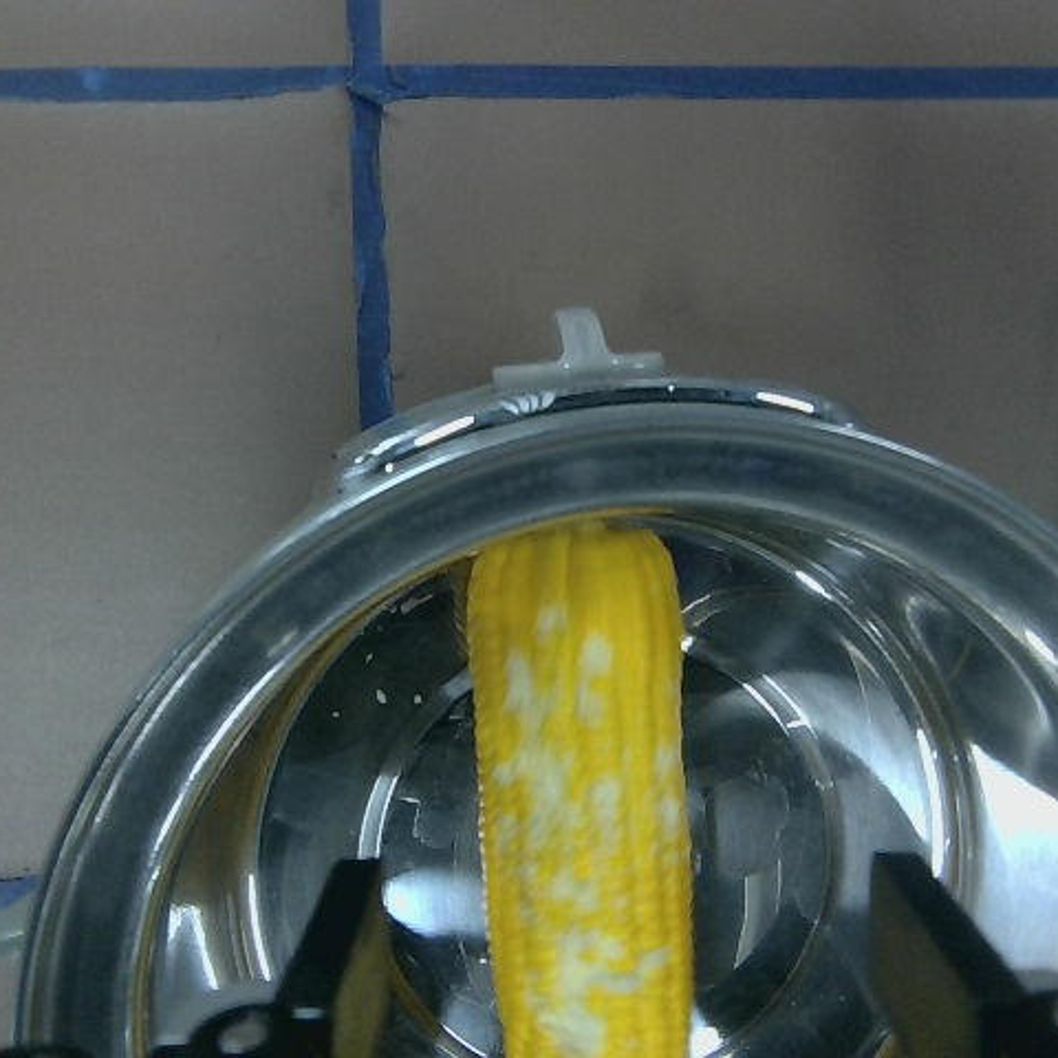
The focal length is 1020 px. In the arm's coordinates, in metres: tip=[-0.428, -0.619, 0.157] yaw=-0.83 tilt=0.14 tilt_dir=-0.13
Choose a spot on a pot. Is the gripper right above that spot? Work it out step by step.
Pot: at (918, 677)
Spot straight below the gripper: (571, 789)
Offset right in the picture ≈ 0.090 m
Offset up in the picture ≈ 0.018 m
Picture right, in the arm's axes = (cos(yaw), sin(yaw)) = (cos(-0.83), sin(-0.83)) = (0.675, -0.738)
Picture up, in the arm's axes = (-sin(yaw), cos(yaw)) = (0.738, 0.675)
Move = offset right × picture right + offset up × picture up = 0.090 × (0.675, -0.738) + 0.018 × (0.738, 0.675) = (0.074, -0.054) m
New position = tip + move = (-0.428, -0.619) + (0.074, -0.054) = (-0.354, -0.673) m
Length of the move = √(0.074² + (-0.054)²) = 0.092 m
Lined up (within 0.02 m)? 0.092 ≥ 0.02, so no
